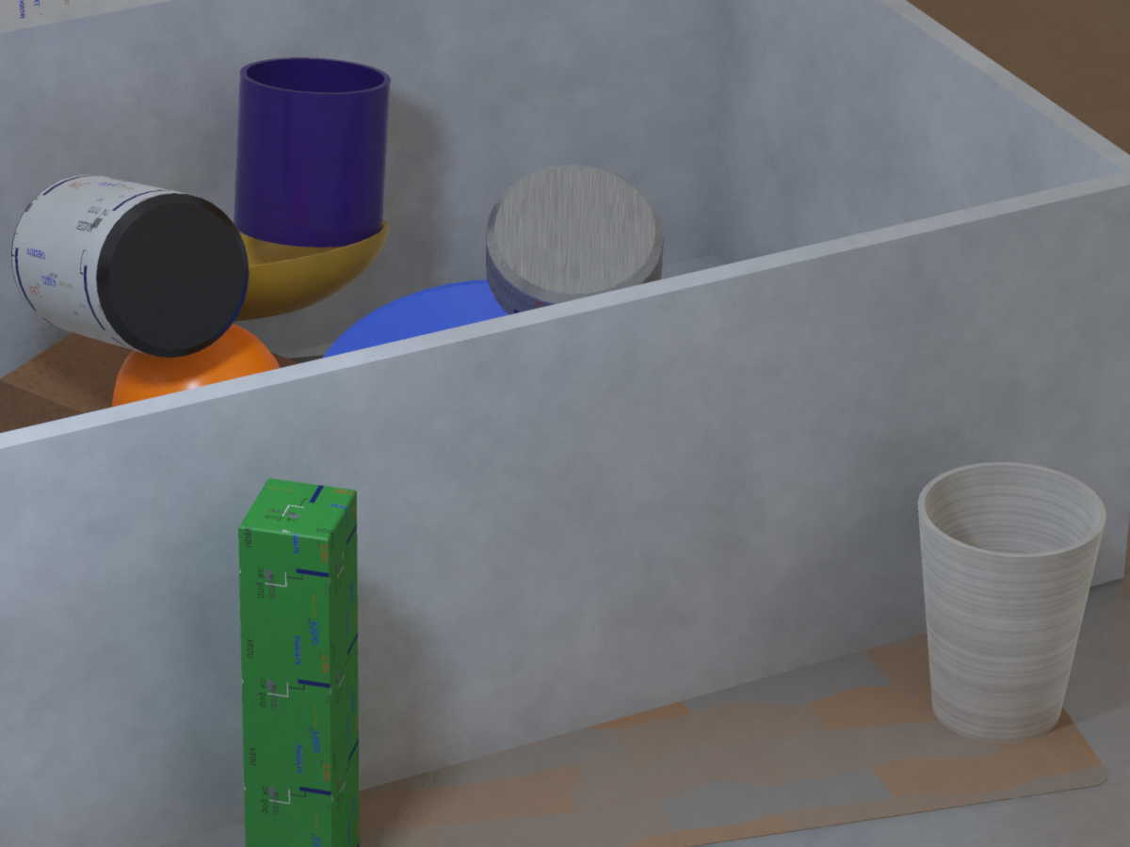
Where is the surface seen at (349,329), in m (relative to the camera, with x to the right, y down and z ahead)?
(-0.105, -0.046, 2.120)

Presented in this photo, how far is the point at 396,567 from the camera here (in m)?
1.928

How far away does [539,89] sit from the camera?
91.83 inches

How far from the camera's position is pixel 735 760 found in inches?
78.84

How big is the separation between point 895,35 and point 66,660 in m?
0.593

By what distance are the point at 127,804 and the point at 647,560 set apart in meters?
0.265

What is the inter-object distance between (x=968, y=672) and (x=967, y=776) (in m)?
0.048

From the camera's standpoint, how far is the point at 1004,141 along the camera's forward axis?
213.7 centimetres

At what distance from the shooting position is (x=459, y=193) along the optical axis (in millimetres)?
2338

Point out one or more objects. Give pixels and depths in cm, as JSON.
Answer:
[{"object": "mug", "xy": [311, 151], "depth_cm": 213.4}, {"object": "cup", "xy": [1005, 593], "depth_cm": 196.8}]

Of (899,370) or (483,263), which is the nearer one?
(899,370)

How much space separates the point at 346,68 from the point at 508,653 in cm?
36.3

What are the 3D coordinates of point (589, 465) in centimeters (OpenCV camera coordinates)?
(1.1, 1.9, 195.4)

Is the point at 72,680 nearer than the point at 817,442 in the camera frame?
Yes

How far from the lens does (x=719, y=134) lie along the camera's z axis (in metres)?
2.402

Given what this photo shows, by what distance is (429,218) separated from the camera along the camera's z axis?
233.6 centimetres

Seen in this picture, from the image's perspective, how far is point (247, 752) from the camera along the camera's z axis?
1869mm
